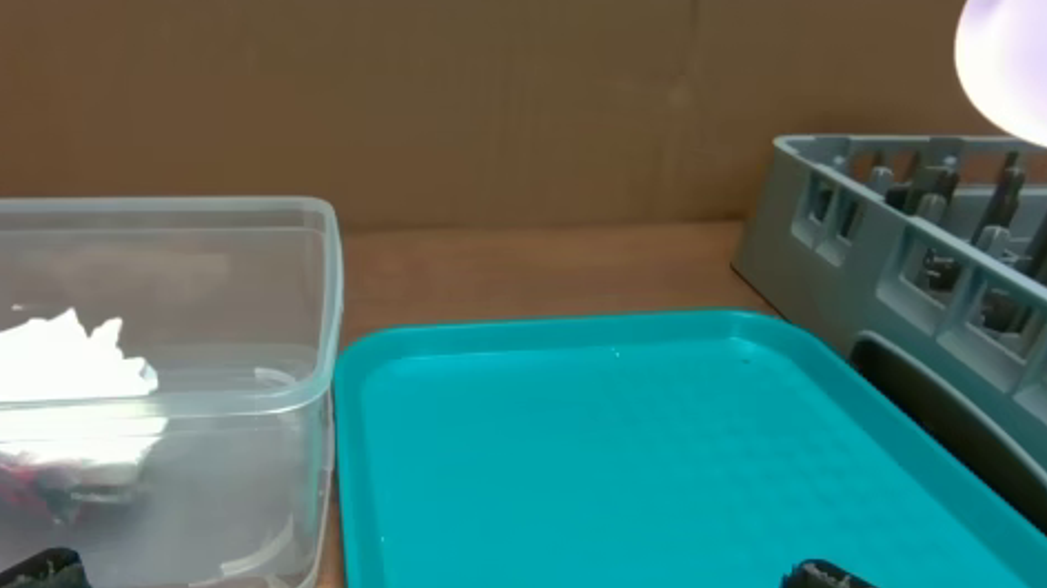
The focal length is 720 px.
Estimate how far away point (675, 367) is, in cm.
44.3
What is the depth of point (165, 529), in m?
0.255
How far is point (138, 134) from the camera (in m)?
0.549
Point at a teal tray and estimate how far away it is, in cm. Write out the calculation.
Pixel: (606, 464)
Endpoints: (344, 530), (1014, 513)
Apparent size = √((1014 - 344)² + (530 - 513)²) = 670 px
Physical size ≈ 30.5 cm
Depth = focal length × physical size / apparent size = 720 × 30.5 / 670 = 32.8 cm
